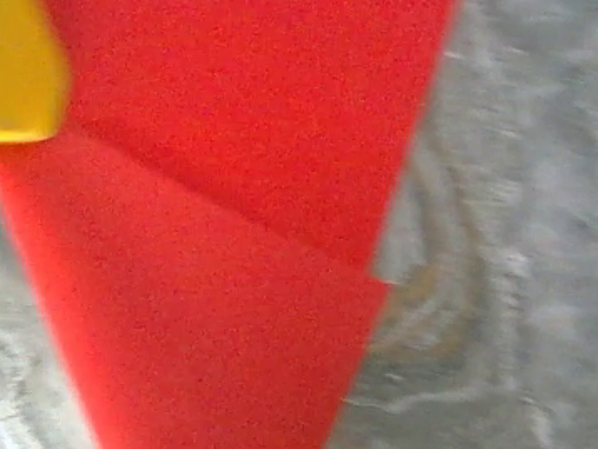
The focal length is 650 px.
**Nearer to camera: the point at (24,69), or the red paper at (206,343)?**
the point at (24,69)

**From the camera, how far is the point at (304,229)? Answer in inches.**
5.8 in

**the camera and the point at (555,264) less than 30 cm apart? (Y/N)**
Y

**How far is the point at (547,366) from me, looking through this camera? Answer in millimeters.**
138 mm

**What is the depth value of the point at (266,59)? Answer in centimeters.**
15.8 cm

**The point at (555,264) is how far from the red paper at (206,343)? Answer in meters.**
0.075 m

